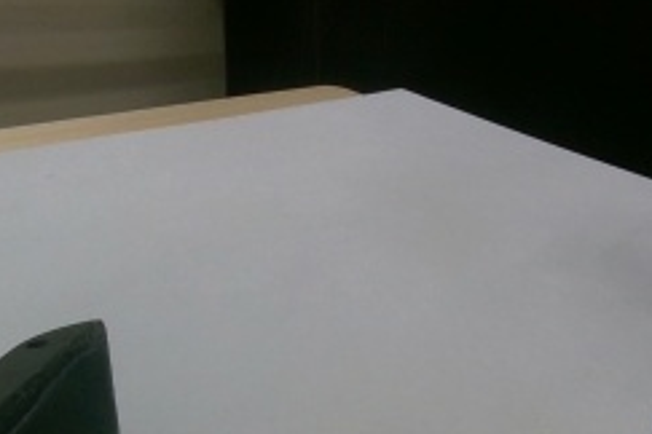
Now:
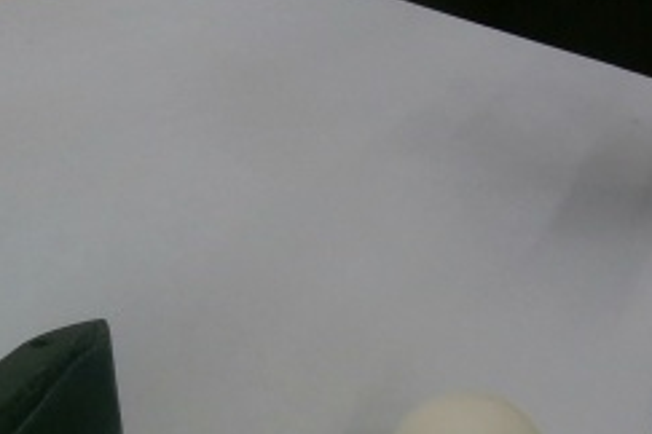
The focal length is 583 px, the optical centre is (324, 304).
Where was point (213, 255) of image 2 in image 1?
[407, 333]
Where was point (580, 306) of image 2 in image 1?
out of view
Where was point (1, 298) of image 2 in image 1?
[253, 345]
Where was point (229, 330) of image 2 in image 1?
[426, 392]
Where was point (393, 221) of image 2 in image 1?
[551, 323]
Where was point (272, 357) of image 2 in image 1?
[462, 417]
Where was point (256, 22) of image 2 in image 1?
[421, 152]
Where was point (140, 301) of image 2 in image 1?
[356, 361]
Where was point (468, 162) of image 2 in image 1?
[613, 282]
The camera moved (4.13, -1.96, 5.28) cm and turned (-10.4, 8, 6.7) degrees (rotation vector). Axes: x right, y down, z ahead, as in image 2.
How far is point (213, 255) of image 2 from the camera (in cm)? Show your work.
Same point in image 1: (407, 333)
Lens distortion: small
With the camera's turn undone = (407, 333) rotated by (10.4, -8, -6.7) degrees = (322, 222)
Shift in x = 322 - 213 = 109 px
Pixels from centre = 322 - 324 = -2 px
Depth = (focal length * move right - pixels from centre * move ahead) / shift = (583 * 4.13 - (-2) * 5.28) / 109 = (2407.79 - (-10.56)) / 109 = 2418.35 / 109 = 22.2 cm
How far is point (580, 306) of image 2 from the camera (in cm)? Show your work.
Same point in image 1: out of view, so can't triangulate
Depth ~ 22.5 cm
